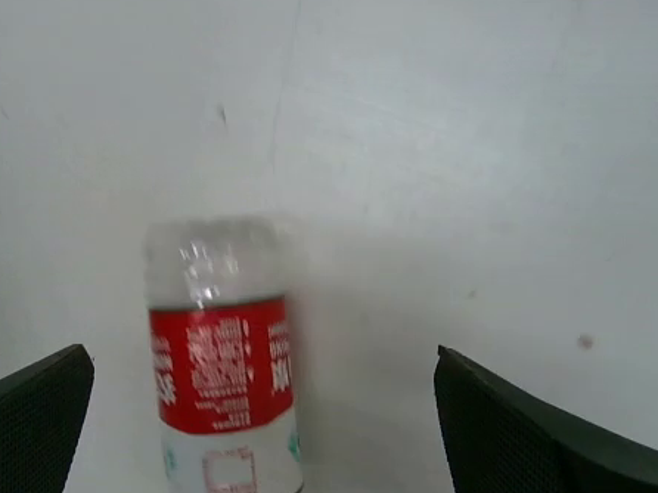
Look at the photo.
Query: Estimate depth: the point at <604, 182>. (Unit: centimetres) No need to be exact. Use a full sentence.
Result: The camera is separated from the point at <604, 182> by 27 cm.
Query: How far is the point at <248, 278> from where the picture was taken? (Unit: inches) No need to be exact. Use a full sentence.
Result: The camera sees the point at <248, 278> at a depth of 10 in.
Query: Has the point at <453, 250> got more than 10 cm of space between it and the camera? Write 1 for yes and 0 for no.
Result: 1
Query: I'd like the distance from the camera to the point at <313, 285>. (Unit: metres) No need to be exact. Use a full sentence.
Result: The point at <313, 285> sits 0.29 m from the camera.
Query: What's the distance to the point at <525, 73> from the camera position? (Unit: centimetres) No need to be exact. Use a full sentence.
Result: Seen from the camera, the point at <525, 73> lies at a depth of 28 cm.
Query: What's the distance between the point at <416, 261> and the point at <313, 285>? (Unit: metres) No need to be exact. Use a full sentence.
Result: In the real scene, the point at <416, 261> and the point at <313, 285> are separated by 0.05 m, point to point.
